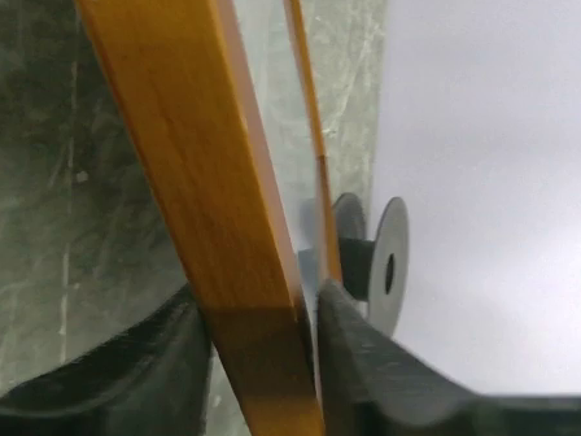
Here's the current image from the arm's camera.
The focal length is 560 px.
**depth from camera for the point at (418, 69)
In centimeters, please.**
around 86.4 centimeters

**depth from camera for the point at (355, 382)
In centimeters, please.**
around 8.2 centimeters

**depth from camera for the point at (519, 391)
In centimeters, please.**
around 82.0 centimeters

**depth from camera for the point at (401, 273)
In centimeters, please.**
around 77.8 centimeters

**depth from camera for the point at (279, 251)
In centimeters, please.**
around 11.5 centimeters

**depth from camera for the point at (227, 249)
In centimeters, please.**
around 11.3 centimeters

